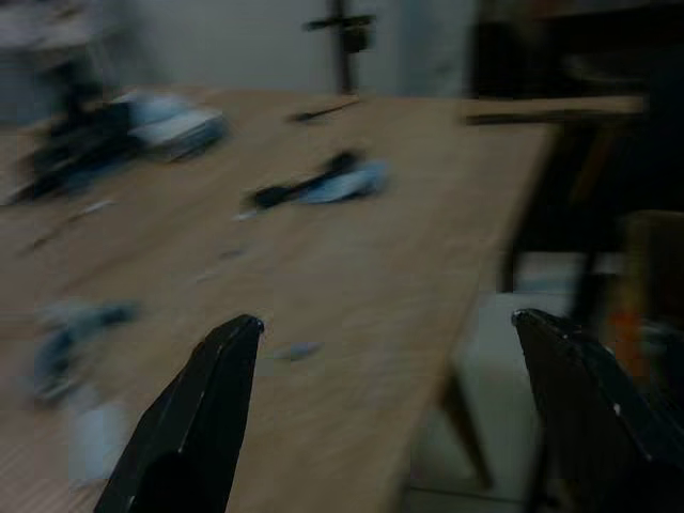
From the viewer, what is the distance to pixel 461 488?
32.96 inches

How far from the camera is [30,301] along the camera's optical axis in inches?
11.65

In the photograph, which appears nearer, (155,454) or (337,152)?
(155,454)

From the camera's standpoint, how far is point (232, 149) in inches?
17.66

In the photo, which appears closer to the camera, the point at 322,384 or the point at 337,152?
the point at 322,384

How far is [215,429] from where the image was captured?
0.249 feet

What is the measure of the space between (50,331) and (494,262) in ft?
0.900

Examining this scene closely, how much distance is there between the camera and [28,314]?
28.6 cm

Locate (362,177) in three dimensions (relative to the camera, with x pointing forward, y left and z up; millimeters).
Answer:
(360, -13, 66)

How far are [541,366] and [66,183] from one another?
0.493 m

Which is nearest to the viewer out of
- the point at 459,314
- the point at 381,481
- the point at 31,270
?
the point at 381,481

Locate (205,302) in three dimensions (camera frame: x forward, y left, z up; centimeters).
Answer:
(27.0, 8.8, -2.8)

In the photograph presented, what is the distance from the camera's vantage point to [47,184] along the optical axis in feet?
1.428

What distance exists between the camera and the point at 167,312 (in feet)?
0.881

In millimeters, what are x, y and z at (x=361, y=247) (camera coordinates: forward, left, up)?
(292, -10, 7)

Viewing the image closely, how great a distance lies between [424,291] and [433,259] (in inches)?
1.15

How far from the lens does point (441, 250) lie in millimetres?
279

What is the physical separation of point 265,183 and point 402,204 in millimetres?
126

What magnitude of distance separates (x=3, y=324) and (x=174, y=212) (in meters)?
0.140

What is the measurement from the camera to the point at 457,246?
0.919 feet

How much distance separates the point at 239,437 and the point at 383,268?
0.629 feet

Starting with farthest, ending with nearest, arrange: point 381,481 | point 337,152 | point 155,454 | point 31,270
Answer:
point 337,152, point 31,270, point 381,481, point 155,454
